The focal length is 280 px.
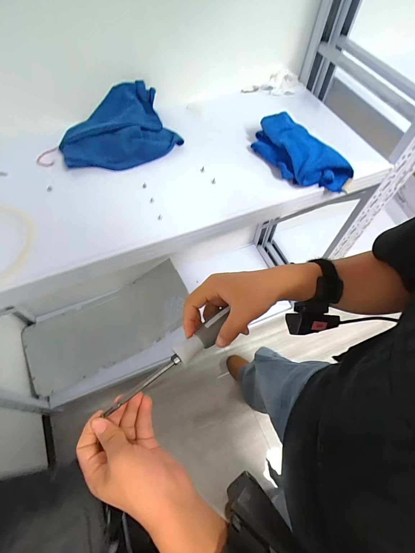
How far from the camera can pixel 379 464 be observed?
0.746ft

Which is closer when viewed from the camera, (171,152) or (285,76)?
(171,152)

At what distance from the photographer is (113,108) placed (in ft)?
2.034

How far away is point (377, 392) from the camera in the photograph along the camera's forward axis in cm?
24.7

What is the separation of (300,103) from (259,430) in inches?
46.75

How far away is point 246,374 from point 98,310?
2.211 feet

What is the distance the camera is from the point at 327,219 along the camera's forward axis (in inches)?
56.94

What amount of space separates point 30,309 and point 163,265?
583 mm

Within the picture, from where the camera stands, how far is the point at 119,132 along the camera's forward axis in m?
0.604

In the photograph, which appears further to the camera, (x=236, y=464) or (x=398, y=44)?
(x=236, y=464)

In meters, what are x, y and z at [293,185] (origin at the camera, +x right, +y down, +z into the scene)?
(0.182, -0.191, 0.598)

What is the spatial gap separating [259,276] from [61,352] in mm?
1043

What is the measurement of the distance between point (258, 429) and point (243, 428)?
69mm

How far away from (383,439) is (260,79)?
1.119 meters

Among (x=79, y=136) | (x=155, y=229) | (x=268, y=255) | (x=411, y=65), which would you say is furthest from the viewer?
(x=268, y=255)

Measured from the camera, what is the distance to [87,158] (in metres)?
0.600

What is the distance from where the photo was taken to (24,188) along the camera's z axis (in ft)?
1.861

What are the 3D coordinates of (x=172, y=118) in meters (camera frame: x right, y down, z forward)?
(-0.096, -0.431, 0.776)

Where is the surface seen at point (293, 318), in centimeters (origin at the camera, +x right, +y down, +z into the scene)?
(11.8, 5.7, 38.9)

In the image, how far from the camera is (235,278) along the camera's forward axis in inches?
13.78

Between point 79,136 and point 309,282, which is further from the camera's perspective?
point 79,136

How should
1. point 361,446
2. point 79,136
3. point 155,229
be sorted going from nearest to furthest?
point 361,446, point 155,229, point 79,136

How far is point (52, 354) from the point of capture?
3.631 ft
